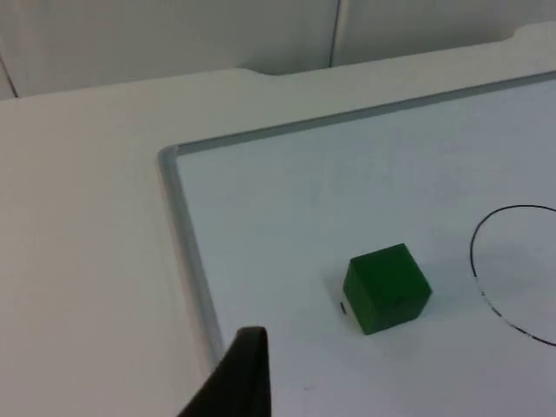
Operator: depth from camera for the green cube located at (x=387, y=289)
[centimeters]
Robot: Maybe 40.6 cm.
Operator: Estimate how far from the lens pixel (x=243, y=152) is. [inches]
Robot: The depth is 22.3 in.
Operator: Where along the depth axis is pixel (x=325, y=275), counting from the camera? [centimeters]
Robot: Around 47.3 cm.
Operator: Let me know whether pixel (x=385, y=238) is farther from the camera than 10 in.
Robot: yes
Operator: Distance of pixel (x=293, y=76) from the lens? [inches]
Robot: 26.1 in or so.
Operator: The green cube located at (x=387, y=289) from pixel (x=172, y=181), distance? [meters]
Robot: About 0.249 m, straight-line.
